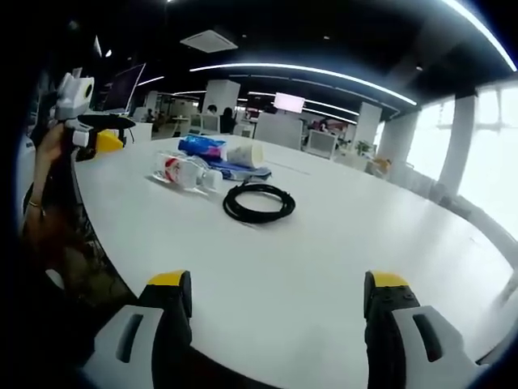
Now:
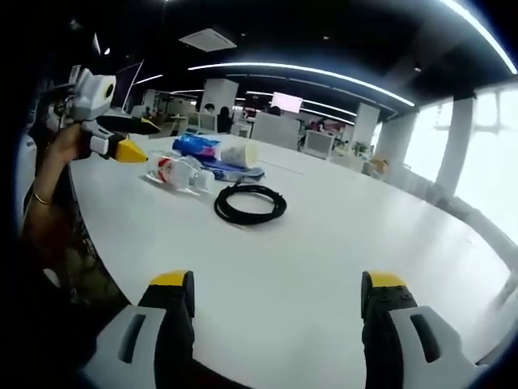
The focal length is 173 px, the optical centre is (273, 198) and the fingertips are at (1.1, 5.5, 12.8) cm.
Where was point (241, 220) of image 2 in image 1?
[250, 218]
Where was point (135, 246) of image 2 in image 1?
[143, 246]
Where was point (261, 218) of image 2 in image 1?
[269, 216]
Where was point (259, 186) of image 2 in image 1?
[266, 185]
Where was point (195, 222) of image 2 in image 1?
[203, 221]
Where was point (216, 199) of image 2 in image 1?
[225, 198]
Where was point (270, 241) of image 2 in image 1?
[278, 239]
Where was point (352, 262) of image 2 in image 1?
[355, 262]
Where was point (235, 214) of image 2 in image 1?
[244, 212]
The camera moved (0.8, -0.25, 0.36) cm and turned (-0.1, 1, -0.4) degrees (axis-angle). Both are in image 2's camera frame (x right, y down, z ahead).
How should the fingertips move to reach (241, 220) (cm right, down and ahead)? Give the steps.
In image 1: (250, 218)
Lens distortion: small
With the camera's turn undone = (250, 218) rotated by (0.1, -1, 0.4) degrees = (247, 218)
Shift in x = 247 - 241 = 6 px, too small to triangulate
Estimated depth: about 24.1 cm
Right of the camera = (x - centre x) * depth / focal length = (241 - 273) * 24.1 / 173 = -4.5 cm
Down from the camera = (y - centre y) * depth / focal length = (220 - 198) * 24.1 / 173 = 3.1 cm
From the fingertips = (right, down, depth) - fingertips = (-4.5, 3.1, 24.1) - (1.1, 5.5, 12.8) = (-5.6, -2.4, 11.3) cm
Between the fingers? no
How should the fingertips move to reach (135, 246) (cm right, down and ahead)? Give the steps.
In image 1: (143, 246)
Lens distortion: too large to triangulate
Estimated depth: about 14.5 cm
Right of the camera: about -15.9 cm
Down from the camera: about 5.6 cm
From the fingertips = (right, down, depth) - fingertips = (-15.9, 5.6, 14.5) - (1.1, 5.5, 12.8) = (-17.0, 0.1, 1.7) cm
Between the fingers? no
